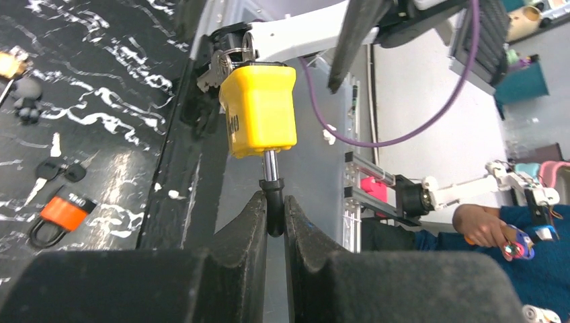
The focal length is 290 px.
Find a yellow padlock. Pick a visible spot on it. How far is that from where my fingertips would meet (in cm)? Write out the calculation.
Where the fingertips would meet: pixel (275, 199), depth ≈ 14.9 cm
Yellow padlock: pixel (256, 89), depth ≈ 11.9 cm
Forward = object depth - fingertip depth = 11.9 - 14.9 = -3.0 cm
Right of the fingertips ≈ -0.7 cm
Down from the fingertips ≈ -4.8 cm
Distance = sqrt(forward^2 + right^2 + down^2) = sqrt((-3.0)^2 + (-0.7)^2 + (-4.8)^2) = 5.7 cm
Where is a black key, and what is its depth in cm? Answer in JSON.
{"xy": [76, 173], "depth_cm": 38.2}
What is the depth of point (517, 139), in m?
2.054
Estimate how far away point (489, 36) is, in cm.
65.4
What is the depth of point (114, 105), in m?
0.437
